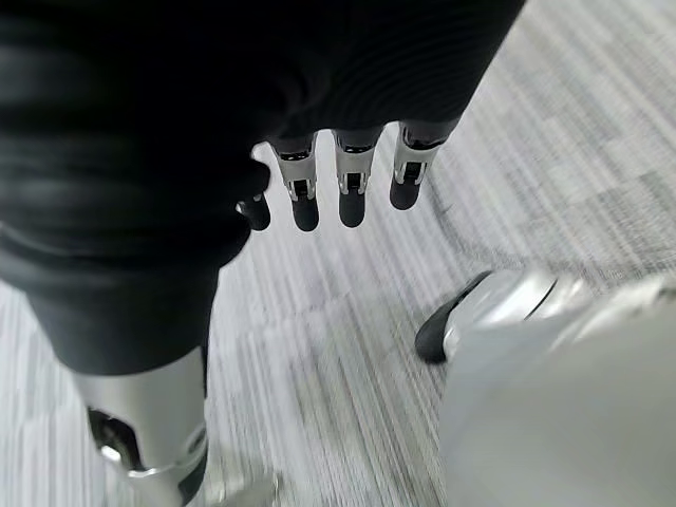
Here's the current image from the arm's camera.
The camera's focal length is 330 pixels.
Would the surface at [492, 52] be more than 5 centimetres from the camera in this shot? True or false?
True.
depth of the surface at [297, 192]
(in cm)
17.5 centimetres.
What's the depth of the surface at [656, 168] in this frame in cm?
54.9 centimetres.
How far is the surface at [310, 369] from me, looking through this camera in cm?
61.0 centimetres.
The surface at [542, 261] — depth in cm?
55.5 centimetres.
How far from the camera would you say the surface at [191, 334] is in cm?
6.0 centimetres.
